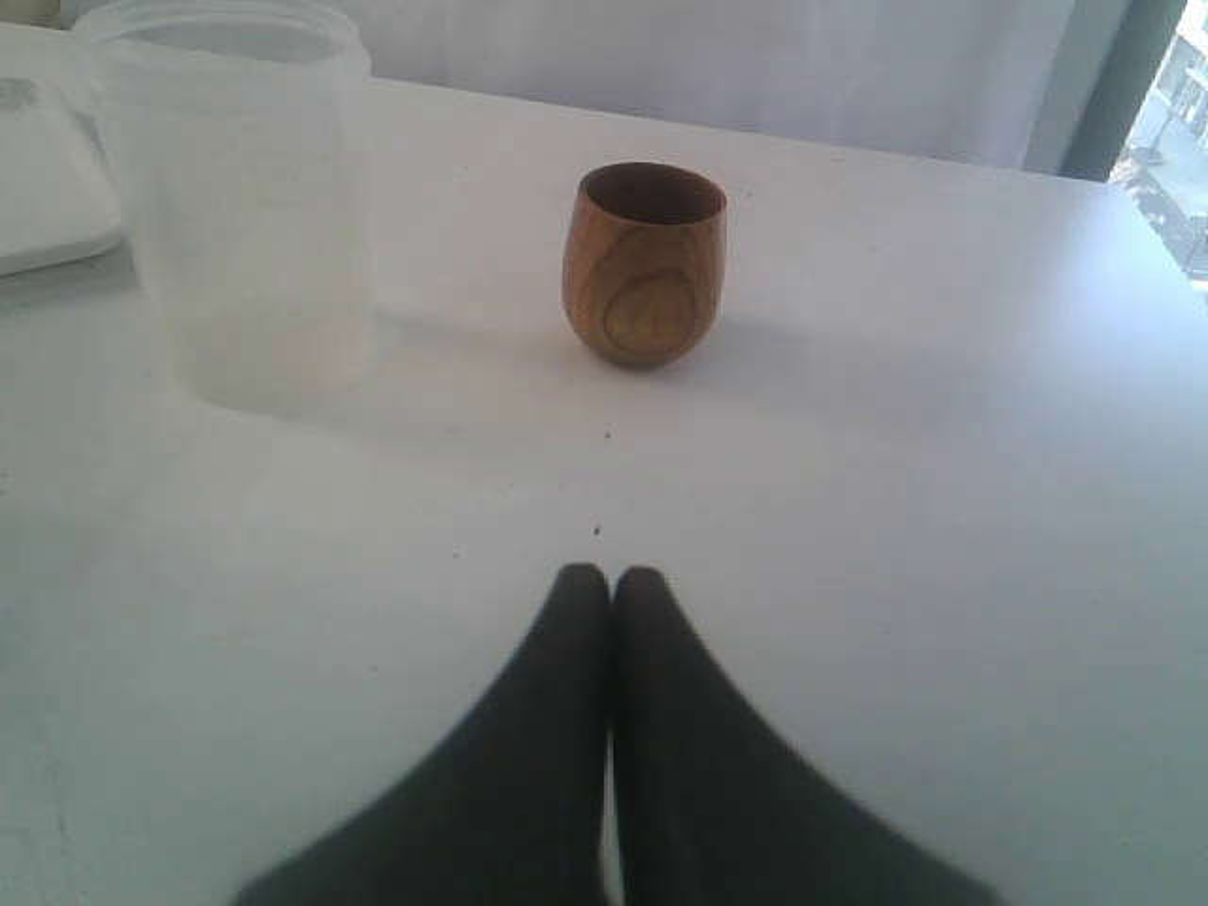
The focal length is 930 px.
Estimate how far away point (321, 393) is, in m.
0.403
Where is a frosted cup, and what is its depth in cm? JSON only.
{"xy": [236, 199], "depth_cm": 32.8}
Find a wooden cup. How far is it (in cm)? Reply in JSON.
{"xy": [642, 261], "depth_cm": 38.8}
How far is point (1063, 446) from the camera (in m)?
0.416
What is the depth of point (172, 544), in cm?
32.8
